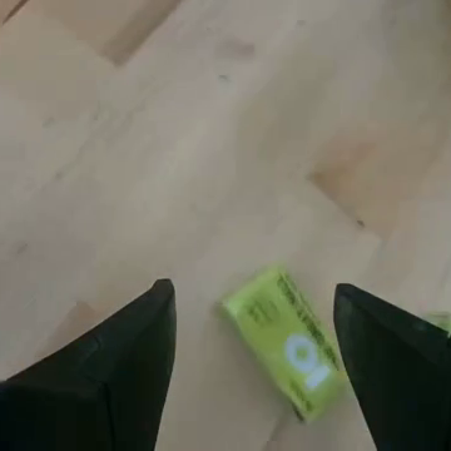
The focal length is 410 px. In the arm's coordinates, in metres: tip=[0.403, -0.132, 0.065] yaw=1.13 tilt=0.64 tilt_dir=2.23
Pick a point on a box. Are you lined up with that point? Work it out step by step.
Box: pixel (296, 343)
Going straight down, the gripper lands at: (199, 306)
Offset right in the image ~ 0.037 m
Offset up in the image ~ -0.016 m
Image right, in the arm's axes = (cos(yaw), sin(yaw)) = (cos(1.13), sin(1.13)) = (0.427, 0.904)
Image up, in the arm's axes = (-sin(yaw), cos(yaw)) = (-0.904, 0.427)
Move = offset right * image right + offset up * image up = 0.037 * (0.427, 0.904) + (-0.016) * (-0.904, 0.427) = (0.030, 0.027) m
Goal = tip + move = (0.403, -0.132) + (0.030, 0.027) = (0.433, -0.105) m
Distance to move = sqrt(0.030**2 + 0.027**2) = 0.040 m
Lined up (within 0.02 m)? 0.040 >= 0.02, so no
